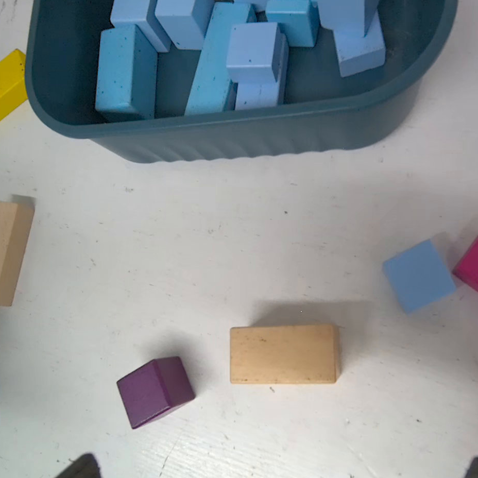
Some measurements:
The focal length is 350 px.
Prompt: If a detector's box slid from the blue cube at pixel <416, 272> onto the purple cube at pixel <155, 388> by mistake, did it slide right or left?
A. left B. right
Response: A

Prompt: Which of the blue cube at pixel <416, 272> or the purple cube at pixel <155, 388> sits with a smaller gap to the image's lower border?
A. the purple cube B. the blue cube
Response: A

Prompt: If this image were displayed mirrored, would the purple cube at pixel <155, 388> show up on the right or left half?
A. right B. left
Response: A

